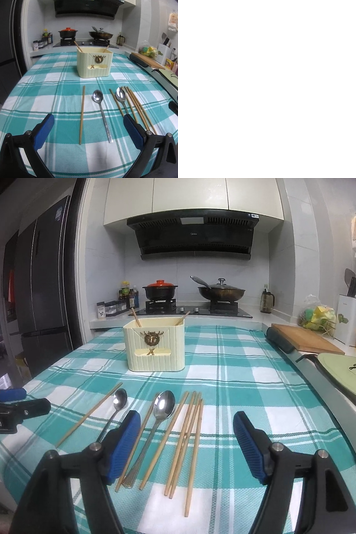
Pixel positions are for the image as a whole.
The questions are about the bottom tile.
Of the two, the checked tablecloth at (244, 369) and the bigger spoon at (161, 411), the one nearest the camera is the bigger spoon.
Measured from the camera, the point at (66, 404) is 12.2 in away.
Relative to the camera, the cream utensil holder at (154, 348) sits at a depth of 16.5 in.
